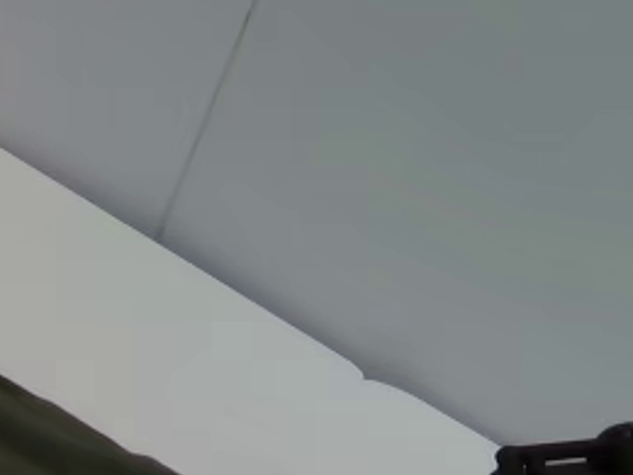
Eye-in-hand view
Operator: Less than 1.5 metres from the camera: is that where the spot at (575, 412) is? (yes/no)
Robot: yes
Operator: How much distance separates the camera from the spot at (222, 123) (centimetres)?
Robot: ~100.0 centimetres
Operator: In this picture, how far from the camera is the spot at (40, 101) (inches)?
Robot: ~42.1 inches
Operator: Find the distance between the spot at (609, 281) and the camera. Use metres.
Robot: ~0.878 metres
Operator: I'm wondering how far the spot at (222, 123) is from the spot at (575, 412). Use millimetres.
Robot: ~305 millimetres
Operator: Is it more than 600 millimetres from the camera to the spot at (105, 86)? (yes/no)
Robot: yes
